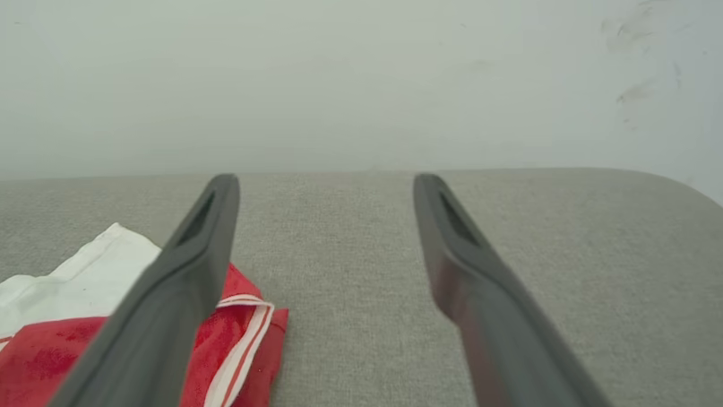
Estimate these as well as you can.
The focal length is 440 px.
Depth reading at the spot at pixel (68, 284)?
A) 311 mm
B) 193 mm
A
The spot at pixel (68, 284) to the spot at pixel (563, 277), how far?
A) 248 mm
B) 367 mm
B
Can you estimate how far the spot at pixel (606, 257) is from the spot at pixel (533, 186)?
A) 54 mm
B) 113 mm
B
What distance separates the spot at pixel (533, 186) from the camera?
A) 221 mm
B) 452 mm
B
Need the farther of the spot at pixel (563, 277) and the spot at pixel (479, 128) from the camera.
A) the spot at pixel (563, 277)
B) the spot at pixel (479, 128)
B
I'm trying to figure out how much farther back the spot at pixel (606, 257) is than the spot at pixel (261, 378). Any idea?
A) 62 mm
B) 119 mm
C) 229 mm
B
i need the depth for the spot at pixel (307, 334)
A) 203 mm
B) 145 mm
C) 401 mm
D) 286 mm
D
